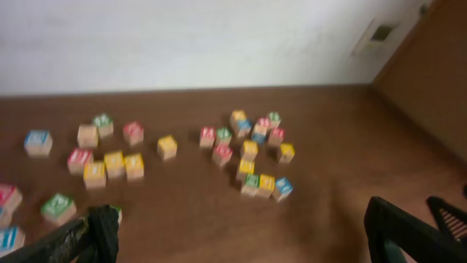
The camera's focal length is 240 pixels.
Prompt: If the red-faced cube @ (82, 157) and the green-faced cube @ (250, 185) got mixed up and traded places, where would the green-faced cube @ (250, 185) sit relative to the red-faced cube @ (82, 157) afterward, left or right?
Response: Left

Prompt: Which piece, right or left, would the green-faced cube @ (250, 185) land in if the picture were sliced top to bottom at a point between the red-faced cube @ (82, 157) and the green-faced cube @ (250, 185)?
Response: Right

